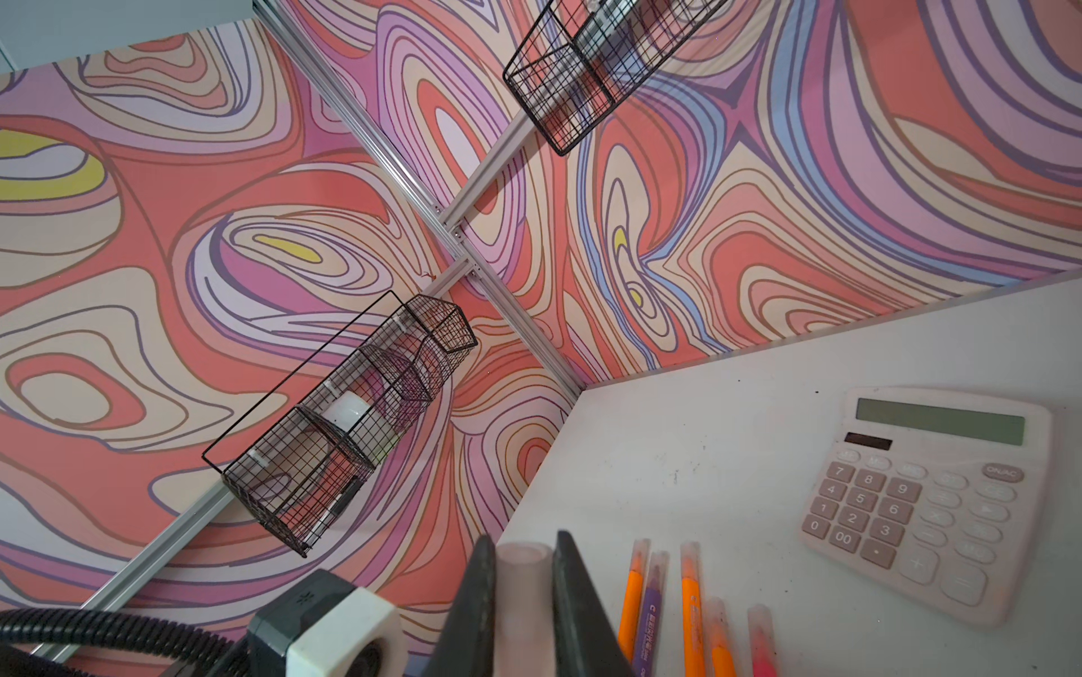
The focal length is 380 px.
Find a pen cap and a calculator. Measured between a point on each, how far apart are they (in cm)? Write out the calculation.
Pen cap: pixel (689, 548), depth ≈ 39.6 cm
Calculator: pixel (922, 511), depth ≈ 27.4 cm
Offset across the image ≈ 14.5 cm
Depth offset = 39.6 − 27.4 = 12.2 cm
Straight-line distance = √(offset across the image² + depth offset²) = √(14.5² + 12.2²) = 18.9 cm
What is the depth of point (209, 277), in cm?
57.4
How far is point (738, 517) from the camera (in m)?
0.388
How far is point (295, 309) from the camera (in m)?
0.628
